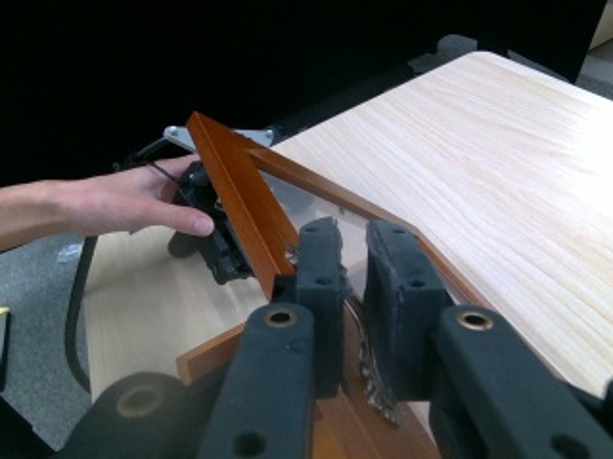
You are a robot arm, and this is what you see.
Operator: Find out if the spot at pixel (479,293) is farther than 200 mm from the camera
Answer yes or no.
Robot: yes
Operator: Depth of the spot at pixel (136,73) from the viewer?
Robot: In this image, the depth of the spot at pixel (136,73) is roughly 861 mm.
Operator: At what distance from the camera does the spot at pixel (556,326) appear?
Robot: The distance between the lens and the spot at pixel (556,326) is 302 mm.
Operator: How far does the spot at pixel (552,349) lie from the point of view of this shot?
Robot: From the viewpoint of this photo, the spot at pixel (552,349) is 291 mm away.
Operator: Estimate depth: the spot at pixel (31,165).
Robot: The spot at pixel (31,165) appears at a camera distance of 858 mm.
